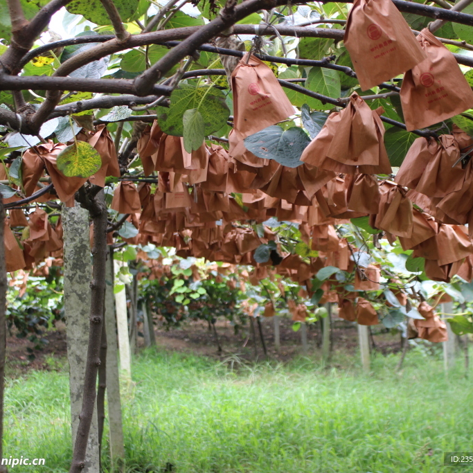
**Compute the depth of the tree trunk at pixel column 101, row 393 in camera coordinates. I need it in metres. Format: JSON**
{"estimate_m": 2.85}

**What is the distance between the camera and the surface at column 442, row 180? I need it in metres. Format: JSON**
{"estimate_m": 1.55}

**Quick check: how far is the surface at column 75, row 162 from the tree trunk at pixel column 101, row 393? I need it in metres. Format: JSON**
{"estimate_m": 1.57}

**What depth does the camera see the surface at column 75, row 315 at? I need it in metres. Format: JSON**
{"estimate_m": 2.64}

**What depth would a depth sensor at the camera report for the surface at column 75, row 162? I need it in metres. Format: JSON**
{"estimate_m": 1.57}

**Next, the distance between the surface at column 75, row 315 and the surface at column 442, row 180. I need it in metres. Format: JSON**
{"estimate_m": 1.67}

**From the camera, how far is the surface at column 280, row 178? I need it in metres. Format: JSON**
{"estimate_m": 1.63}

